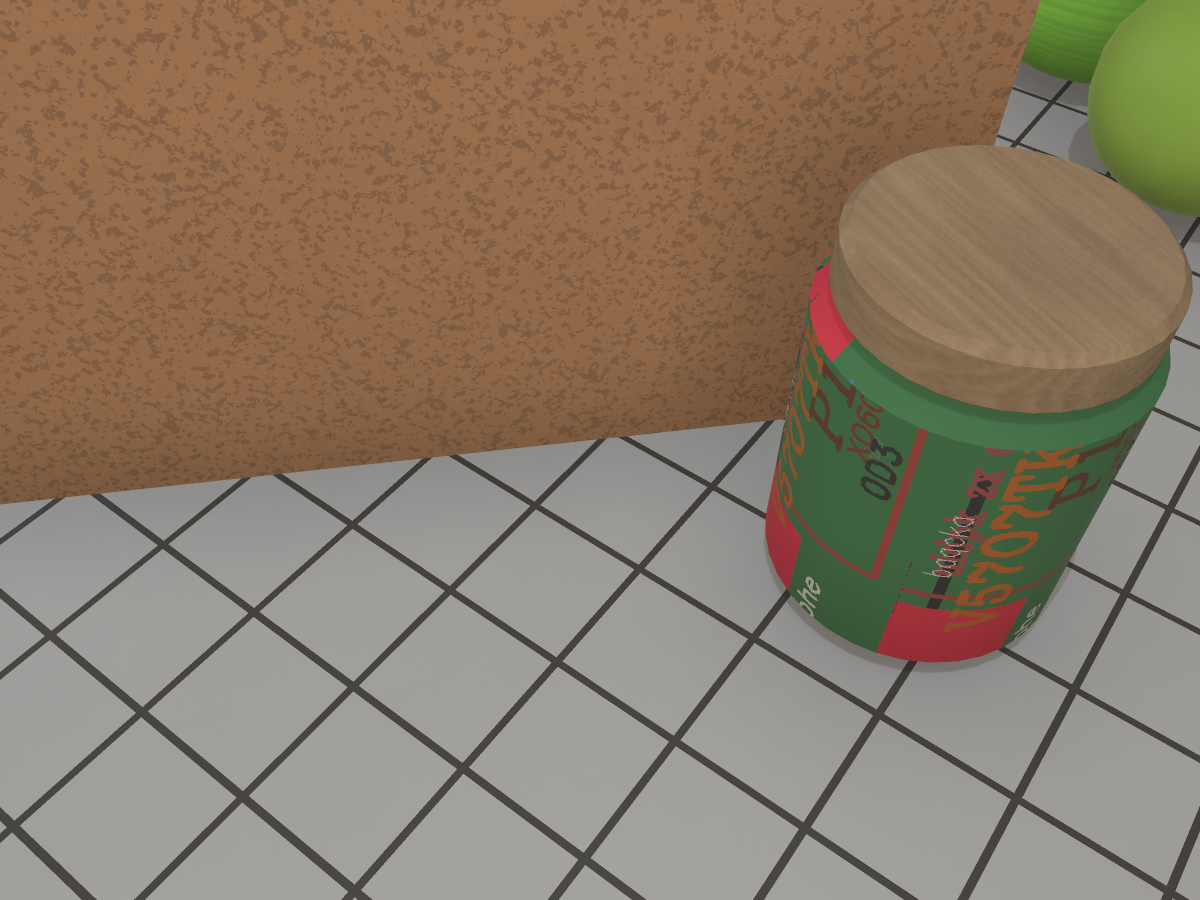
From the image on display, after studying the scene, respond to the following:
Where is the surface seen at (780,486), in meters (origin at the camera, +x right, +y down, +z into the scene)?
(0.042, 0.008, 0.265)

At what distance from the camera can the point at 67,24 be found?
20.6cm

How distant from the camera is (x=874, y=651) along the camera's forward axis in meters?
0.26

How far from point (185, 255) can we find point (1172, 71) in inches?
11.18

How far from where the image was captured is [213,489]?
300 millimetres

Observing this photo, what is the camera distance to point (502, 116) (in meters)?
0.23

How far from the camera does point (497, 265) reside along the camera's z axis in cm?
26.3

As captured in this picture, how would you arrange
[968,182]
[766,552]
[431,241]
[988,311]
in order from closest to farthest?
[988,311]
[968,182]
[431,241]
[766,552]

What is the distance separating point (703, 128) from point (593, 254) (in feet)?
0.13

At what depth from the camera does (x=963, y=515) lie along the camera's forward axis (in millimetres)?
222

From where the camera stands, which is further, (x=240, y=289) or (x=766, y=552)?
(x=766, y=552)

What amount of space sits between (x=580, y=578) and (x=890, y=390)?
10.1cm

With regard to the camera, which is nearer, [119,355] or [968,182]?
[968,182]

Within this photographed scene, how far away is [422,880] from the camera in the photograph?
0.23m

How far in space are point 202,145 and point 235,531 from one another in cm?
10.4

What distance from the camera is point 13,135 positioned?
0.22 metres

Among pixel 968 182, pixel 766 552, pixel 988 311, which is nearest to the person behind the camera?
pixel 988 311

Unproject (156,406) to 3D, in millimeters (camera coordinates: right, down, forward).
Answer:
(-108, -11, 279)

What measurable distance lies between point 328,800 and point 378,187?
0.13 m

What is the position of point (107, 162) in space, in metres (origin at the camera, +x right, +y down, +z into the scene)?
(-0.098, -0.057, 0.228)

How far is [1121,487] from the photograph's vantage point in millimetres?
305

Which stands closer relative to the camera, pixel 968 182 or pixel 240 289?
pixel 968 182

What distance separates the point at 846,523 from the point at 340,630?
4.77 inches
